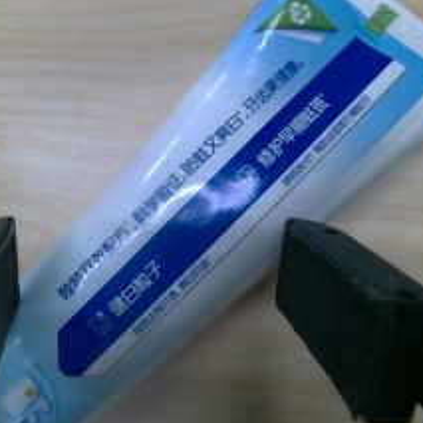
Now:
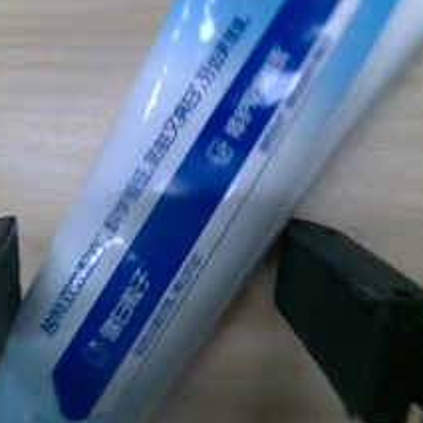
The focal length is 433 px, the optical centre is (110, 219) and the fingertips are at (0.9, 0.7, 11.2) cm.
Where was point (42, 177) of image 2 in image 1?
[61, 175]
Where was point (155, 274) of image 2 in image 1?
[166, 268]
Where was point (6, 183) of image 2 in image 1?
[27, 179]
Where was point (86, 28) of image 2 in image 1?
[102, 42]
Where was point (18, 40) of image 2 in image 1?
[41, 52]
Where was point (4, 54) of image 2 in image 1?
[28, 64]
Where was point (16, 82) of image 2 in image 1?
[38, 89]
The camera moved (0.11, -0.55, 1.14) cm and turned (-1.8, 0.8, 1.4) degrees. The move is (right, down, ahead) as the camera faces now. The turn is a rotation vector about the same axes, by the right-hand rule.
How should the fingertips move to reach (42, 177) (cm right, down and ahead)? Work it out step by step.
In image 1: (61, 175)
Lens distortion: small
Corrected for the turn = (61, 175) rotated by (1.8, -0.8, -1.4) degrees = (53, 162)
Disparity in y = 162 - 177 = -15 px
Pixels from centre = 162 - 219 = -57 px
Depth = (focal length * move down - pixels from centre * move ahead) / disparity = (433 * (-0.55) - (-57) * 1.14) / (-15) = (-238.15 - (-64.98)) / (-15) = -173.17 / (-15) = 11.5 cm
Right of the camera = (x - centre x) * depth / focal length = (42 - 110) * 11.5 / 433 = -1.8 cm
Down from the camera = (y - centre y) * depth / focal length = (177 - 219) * 11.5 / 433 = -1.1 cm
Offset = (right, down, depth) - fingertips = (-1.8, -1.1, 11.5) - (0.9, 0.7, 11.2) = (-2.7, -1.8, 0.3) cm
Would the fingertips close on that exact spot? maybe
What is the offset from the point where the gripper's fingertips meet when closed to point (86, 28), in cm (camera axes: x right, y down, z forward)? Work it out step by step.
In image 1: (102, 42)
Lens distortion: small
Corrected for the turn = (102, 42) rotated by (1.8, -0.8, -1.4) degrees = (91, 26)
Disparity in x = 91 - 86 = 5 px, too small to triangulate
Depth ≈ 12.0 cm
Right of the camera = (x - centre x) * depth / focal length = (86 - 110) * 12.0 / 433 = -0.7 cm
Down from the camera = (y - centre y) * depth / focal length = (28 - 219) * 12.0 / 433 = -5.3 cm
Offset = (right, down, depth) - fingertips = (-0.7, -5.3, 12.0) - (0.9, 0.7, 11.2) = (-1.6, -6.0, 0.8) cm
Would the fingertips close on that exact spot? no
